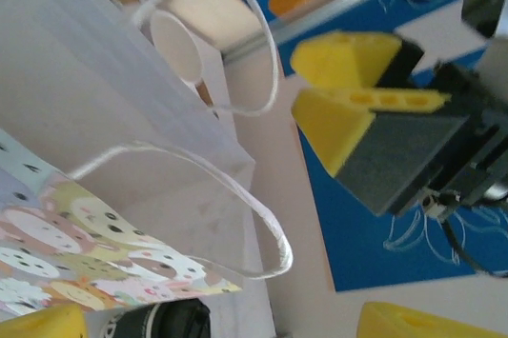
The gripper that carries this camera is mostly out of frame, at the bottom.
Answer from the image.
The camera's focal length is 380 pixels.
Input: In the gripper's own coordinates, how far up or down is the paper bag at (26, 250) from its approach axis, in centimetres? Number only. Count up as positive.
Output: -7.5
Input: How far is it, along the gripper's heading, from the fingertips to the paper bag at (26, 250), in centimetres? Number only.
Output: 13.1
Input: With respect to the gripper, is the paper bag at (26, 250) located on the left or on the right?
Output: left
